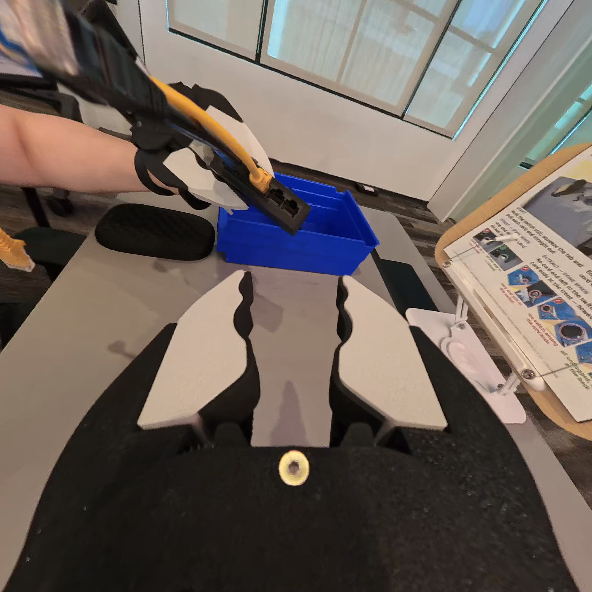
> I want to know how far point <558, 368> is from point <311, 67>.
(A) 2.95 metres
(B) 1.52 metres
(A) 2.95 metres
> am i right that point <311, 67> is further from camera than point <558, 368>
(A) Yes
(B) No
(A) Yes
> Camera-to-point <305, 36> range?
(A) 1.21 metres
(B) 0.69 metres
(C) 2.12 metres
(C) 2.12 metres
